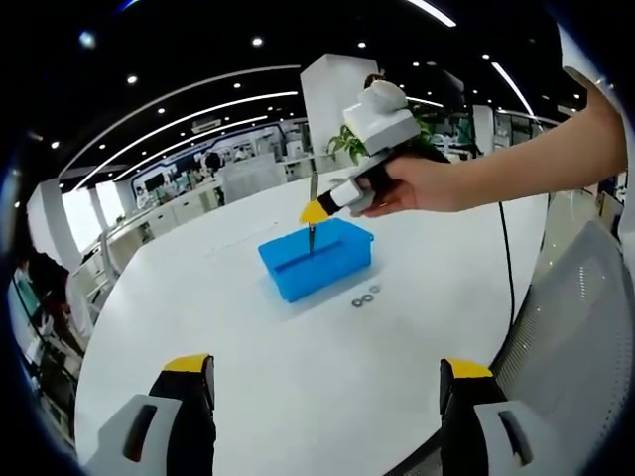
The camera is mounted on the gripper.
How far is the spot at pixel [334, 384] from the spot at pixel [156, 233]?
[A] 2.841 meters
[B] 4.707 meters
A

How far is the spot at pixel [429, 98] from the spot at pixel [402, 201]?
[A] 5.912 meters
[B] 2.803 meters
A

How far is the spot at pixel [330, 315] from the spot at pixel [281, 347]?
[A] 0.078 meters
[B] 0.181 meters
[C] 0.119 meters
A

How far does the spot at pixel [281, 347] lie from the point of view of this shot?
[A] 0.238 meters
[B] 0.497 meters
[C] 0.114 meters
A

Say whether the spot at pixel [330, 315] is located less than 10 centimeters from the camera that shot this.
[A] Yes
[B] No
B

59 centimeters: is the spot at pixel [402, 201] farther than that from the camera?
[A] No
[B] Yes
A

